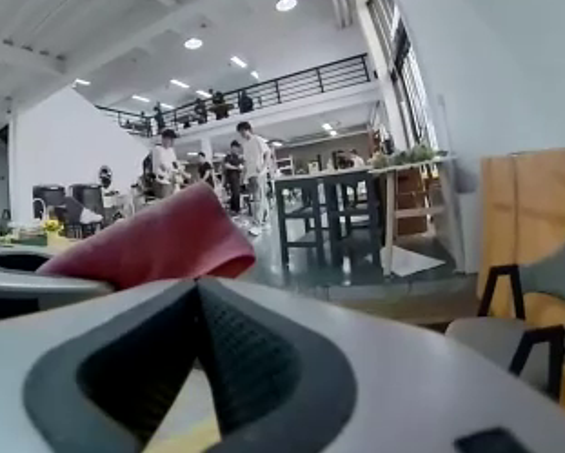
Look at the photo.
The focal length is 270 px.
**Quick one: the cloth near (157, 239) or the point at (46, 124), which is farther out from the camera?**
the point at (46, 124)

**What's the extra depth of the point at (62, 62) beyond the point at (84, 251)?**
2.04 meters

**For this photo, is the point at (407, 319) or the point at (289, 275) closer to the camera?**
the point at (407, 319)

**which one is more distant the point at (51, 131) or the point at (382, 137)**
the point at (382, 137)

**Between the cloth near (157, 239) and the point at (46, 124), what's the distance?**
4.97 meters

